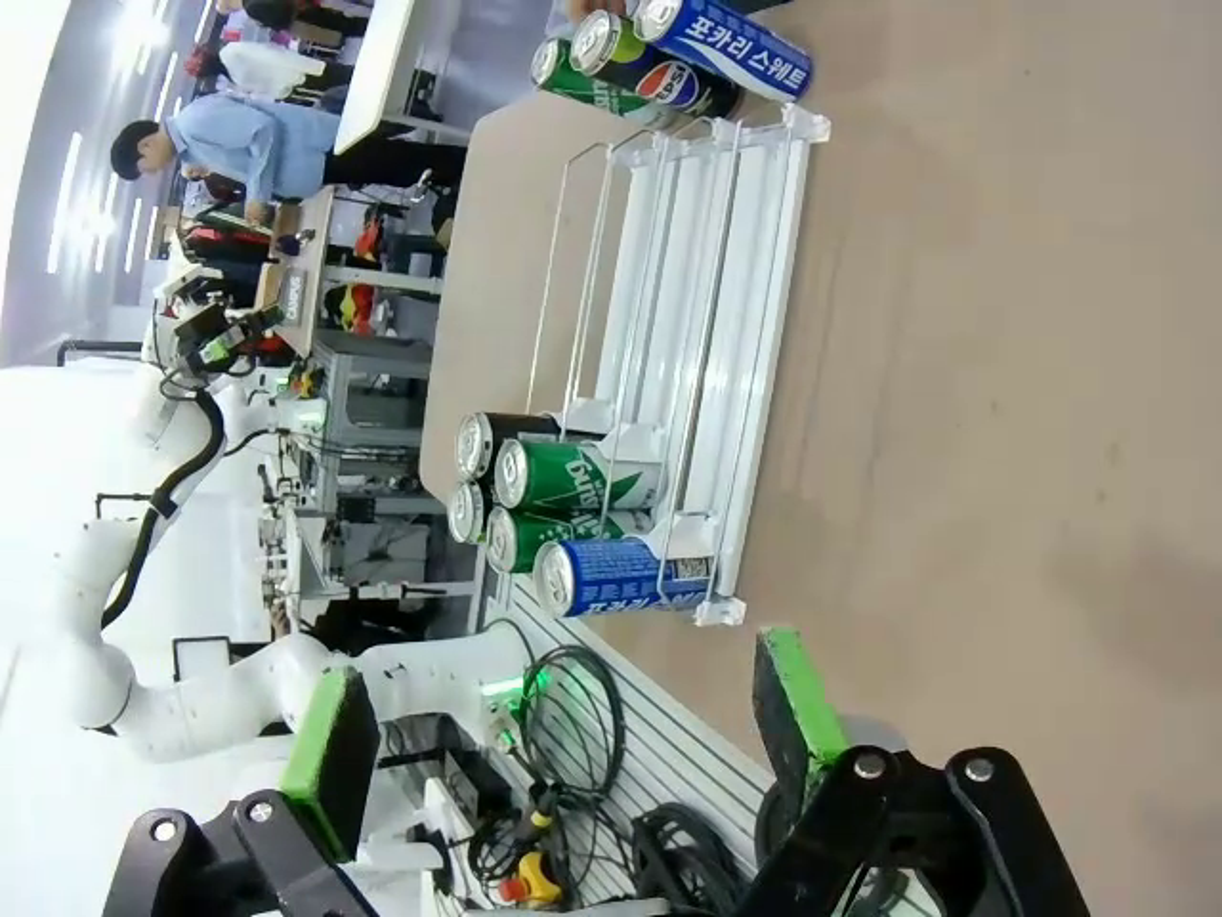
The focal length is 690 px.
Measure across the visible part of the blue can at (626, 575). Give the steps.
True size ≈ 12.8 cm
Edge pixels: (535, 580), (709, 571)
Size in pixels = sqrt((709 - 535)^2 + (580 - 571)^2) = 174 px
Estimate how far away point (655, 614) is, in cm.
59.9
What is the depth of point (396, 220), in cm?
384.2
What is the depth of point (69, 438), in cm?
286.9
